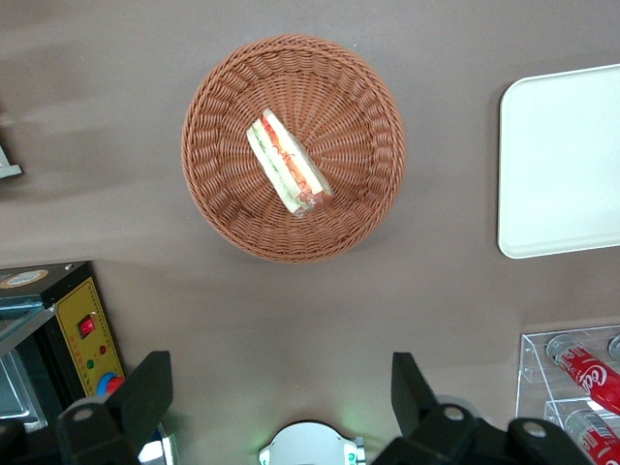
In an upside-down mirrored copy of this picture, flipped only top to bottom, which half holds the part of the cream tray located at (562, 165): right or left?
right
Would panning the wrist camera slightly right bring the black control box located at (58, 330) nearer the image centre?
no
